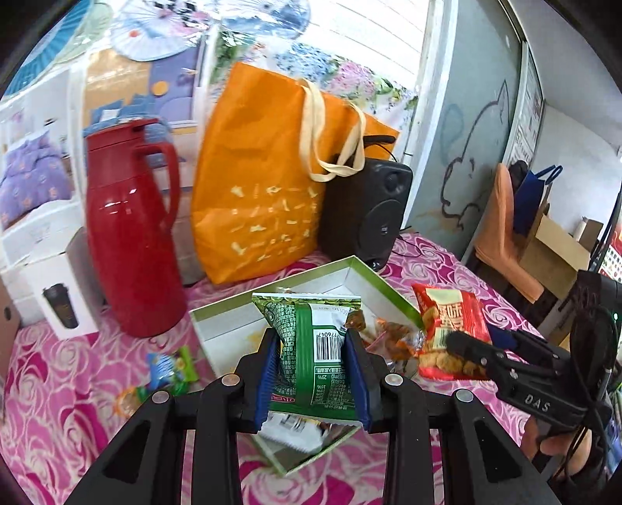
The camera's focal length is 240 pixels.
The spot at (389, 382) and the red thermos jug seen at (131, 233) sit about 29.6cm from each other.
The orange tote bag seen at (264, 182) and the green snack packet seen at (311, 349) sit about 29.1cm from each other.
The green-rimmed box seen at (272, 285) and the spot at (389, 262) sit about 31.7cm from each other.
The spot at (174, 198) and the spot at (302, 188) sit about 21.6cm from each other.
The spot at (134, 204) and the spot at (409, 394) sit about 30.4cm from each other.
